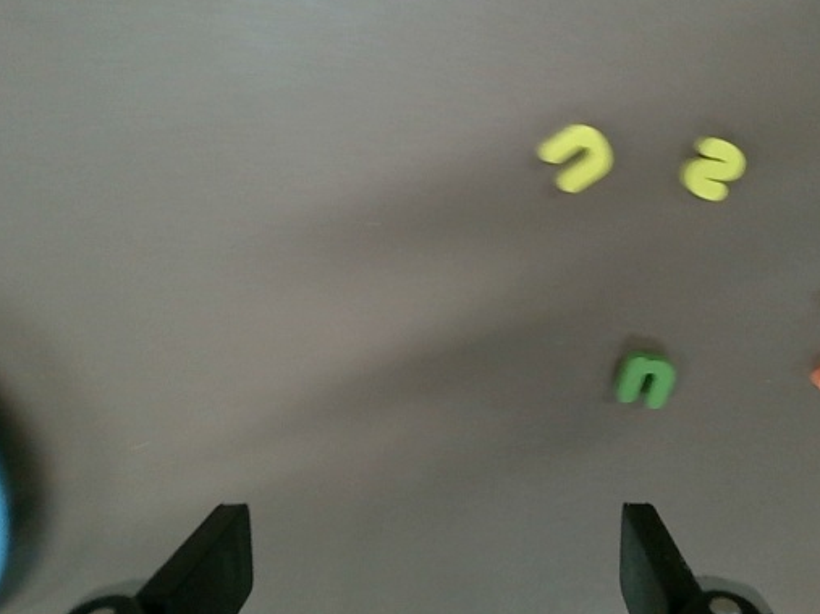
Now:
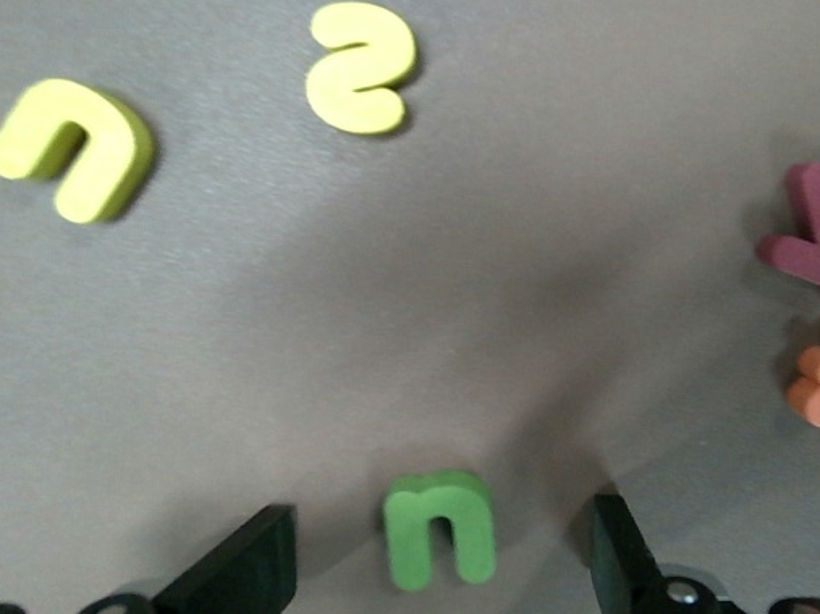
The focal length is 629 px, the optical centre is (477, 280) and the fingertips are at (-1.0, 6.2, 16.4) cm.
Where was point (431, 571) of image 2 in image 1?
[636, 396]
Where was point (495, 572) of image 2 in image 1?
[662, 406]
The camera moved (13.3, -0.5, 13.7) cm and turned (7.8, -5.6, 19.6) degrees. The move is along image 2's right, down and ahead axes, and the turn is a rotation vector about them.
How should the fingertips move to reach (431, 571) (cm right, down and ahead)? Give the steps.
Match in image 1: (636, 396)
Lens distortion: small
Without the rotation = (636, 396) rotated by (-7.8, 5.6, -19.6) degrees = (755, 415)
Shift in x = 755 - 431 = 324 px
Pixels from centre = 755 - 477 = 278 px
Depth = (focal length * move right - pixels from centre * move ahead) / shift = (629 * 13.3 - 278 * 13.7) / 324 = (8365.7 - 3808.6) / 324 = 4557.1 / 324 = 14.1 cm
Right of the camera = (x - centre x) * depth / focal length = (431 - 477) * 14.1 / 629 = -1.0 cm
Down from the camera = (y - centre y) * depth / focal length = (571 - 280) * 14.1 / 629 = 6.5 cm
From the fingertips = (right, down, depth) - fingertips = (-1.0, 6.5, 14.1) - (-1.0, 6.2, 16.4) = (0.0, 0.3, -2.3) cm
Would the fingertips close on that exact spot? yes
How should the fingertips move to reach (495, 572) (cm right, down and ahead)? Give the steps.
Match in image 1: (662, 406)
Lens distortion: small
Without the rotation = (662, 406) rotated by (-7.8, 5.6, -19.6) degrees = (786, 417)
Shift in x = 786 - 495 = 291 px
Pixels from centre = 786 - 477 = 309 px
Depth = (focal length * move right - pixels from centre * move ahead) / shift = (629 * 13.3 - 309 * 13.7) / 291 = (8365.7 - 4233.3) / 291 = 4132.4 / 291 = 14.2 cm
Right of the camera = (x - centre x) * depth / focal length = (495 - 477) * 14.2 / 629 = 0.4 cm
Down from the camera = (y - centre y) * depth / focal length = (572 - 280) * 14.2 / 629 = 6.6 cm
From the fingertips = (right, down, depth) - fingertips = (0.4, 6.6, 14.2) - (-1.0, 6.2, 16.4) = (1.4, 0.4, -2.2) cm
Would the fingertips close on that exact spot? yes
